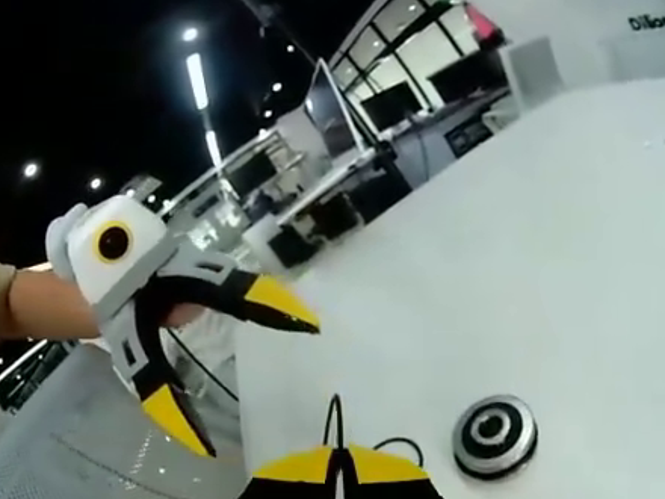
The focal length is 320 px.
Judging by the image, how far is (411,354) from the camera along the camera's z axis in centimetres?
23.1

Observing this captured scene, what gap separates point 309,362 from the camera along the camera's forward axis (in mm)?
309

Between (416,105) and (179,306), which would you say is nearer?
(179,306)

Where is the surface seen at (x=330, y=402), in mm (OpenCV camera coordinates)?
(-2, 122, 235)

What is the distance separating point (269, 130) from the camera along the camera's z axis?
4419 millimetres

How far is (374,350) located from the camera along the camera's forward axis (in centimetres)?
26.5

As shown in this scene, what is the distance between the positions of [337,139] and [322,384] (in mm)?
647

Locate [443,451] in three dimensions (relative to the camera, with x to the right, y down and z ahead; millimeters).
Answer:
(61, 109, 142)

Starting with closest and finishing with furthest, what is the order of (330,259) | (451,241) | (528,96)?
(451,241)
(330,259)
(528,96)

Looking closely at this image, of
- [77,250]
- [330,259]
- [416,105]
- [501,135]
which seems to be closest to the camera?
[77,250]

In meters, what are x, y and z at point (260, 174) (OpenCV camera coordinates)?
(-0.765, -0.811, 3.309)

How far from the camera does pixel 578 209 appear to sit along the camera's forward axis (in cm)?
25.0

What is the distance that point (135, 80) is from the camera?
2088 millimetres

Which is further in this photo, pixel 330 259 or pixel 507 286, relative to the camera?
pixel 330 259

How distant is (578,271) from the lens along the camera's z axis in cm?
18.9

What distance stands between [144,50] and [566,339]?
9.364ft

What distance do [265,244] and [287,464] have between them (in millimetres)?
3407

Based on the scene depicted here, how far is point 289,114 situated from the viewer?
4457 millimetres

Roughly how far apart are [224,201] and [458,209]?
13.367ft

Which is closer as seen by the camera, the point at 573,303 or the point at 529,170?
the point at 573,303

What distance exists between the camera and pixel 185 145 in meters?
3.689

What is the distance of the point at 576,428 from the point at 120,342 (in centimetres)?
26.6

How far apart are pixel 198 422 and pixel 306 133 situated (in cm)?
464.0
